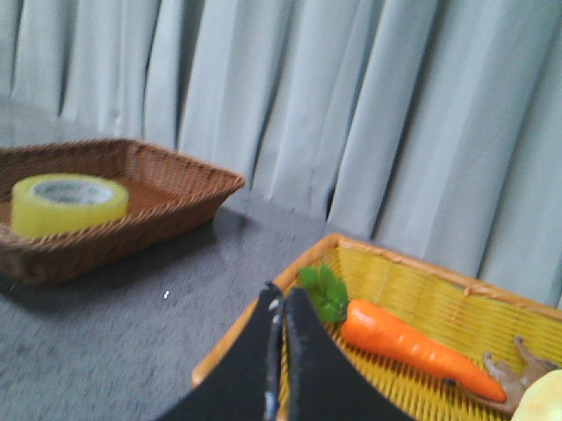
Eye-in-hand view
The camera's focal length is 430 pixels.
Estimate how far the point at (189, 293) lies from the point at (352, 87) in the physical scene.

39.5 cm

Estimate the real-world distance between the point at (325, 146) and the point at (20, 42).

80.6 cm

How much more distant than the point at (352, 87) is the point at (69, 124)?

29.8 cm

